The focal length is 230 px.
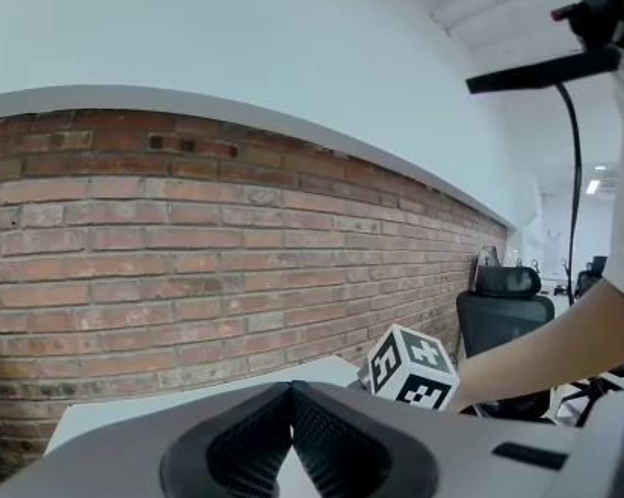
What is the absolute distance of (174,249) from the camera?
48.7 cm

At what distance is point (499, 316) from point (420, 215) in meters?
0.592

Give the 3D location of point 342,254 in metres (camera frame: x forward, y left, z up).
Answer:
(0.777, -0.103, -0.017)

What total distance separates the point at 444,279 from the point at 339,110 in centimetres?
109.1

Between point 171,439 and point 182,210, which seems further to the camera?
point 182,210

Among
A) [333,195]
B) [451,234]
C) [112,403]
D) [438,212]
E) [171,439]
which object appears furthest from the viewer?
[451,234]

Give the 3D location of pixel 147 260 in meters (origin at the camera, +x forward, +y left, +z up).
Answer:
(0.450, 0.377, -0.018)

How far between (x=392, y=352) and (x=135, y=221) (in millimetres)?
560

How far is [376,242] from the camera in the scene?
878 mm

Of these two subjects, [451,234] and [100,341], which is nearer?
[100,341]

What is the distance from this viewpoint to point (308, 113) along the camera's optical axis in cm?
53.6

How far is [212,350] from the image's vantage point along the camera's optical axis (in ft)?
1.721

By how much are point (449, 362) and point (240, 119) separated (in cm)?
61.8

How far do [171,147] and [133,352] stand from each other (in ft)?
1.672

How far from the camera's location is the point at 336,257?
0.761 m

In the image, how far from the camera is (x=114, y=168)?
407 mm

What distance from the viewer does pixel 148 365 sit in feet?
1.412

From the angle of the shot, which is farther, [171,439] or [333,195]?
[333,195]

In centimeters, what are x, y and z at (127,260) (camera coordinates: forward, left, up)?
(42.4, 41.5, -1.5)

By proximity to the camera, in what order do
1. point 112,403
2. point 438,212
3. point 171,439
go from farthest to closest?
1. point 438,212
2. point 112,403
3. point 171,439

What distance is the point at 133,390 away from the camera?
0.400 m

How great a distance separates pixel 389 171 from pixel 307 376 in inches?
33.17

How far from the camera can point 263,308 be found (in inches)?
24.07
